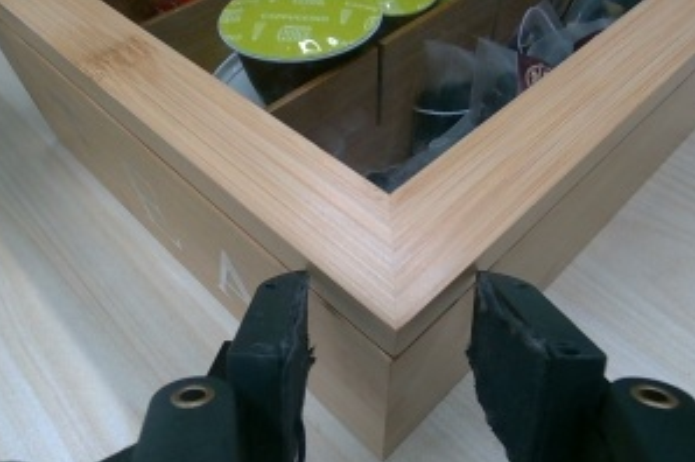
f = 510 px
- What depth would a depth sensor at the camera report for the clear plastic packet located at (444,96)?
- It's 19.2 centimetres away.
